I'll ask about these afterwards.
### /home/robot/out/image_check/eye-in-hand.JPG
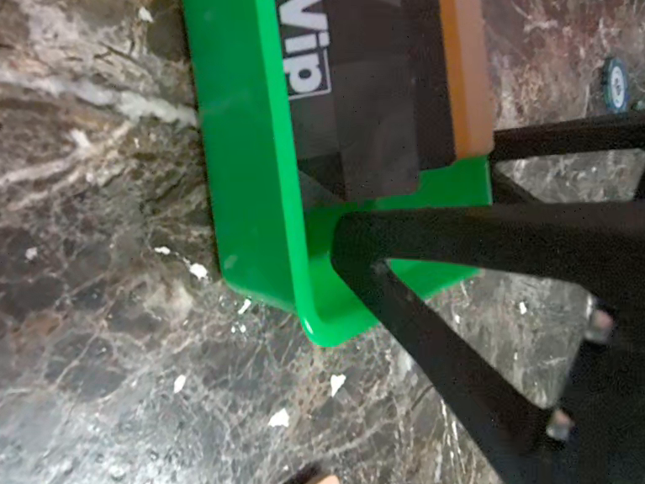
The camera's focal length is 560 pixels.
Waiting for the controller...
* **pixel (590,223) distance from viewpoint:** 106 mm
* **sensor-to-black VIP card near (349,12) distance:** 145 mm
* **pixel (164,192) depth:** 147 mm
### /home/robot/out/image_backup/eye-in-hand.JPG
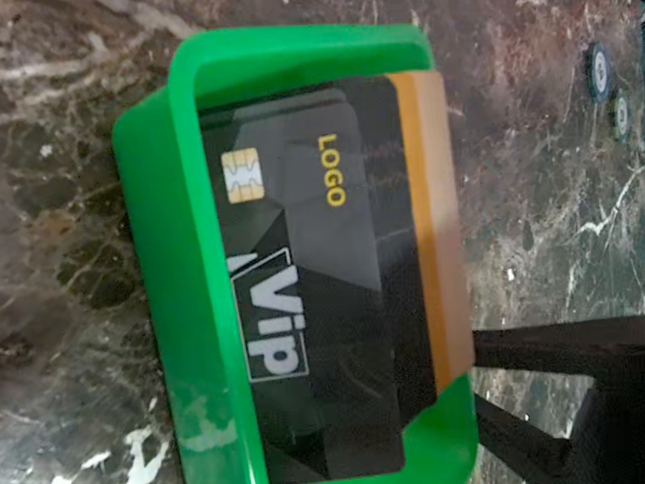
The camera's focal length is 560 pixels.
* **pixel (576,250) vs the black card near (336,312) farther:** pixel (576,250)
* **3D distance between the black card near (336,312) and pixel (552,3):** 301 mm
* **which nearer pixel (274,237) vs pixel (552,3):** pixel (274,237)
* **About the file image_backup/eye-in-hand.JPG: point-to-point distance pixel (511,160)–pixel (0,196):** 264 mm
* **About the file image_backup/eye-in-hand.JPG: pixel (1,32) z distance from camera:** 112 mm
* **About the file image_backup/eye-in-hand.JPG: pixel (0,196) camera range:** 112 mm
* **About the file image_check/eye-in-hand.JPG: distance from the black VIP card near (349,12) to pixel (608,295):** 87 mm
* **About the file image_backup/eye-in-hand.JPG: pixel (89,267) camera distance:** 128 mm
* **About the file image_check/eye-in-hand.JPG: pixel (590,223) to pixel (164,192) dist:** 99 mm
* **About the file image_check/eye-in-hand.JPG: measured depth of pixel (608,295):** 103 mm
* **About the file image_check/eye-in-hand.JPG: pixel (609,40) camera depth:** 413 mm
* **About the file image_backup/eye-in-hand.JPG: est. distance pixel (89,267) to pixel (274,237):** 44 mm
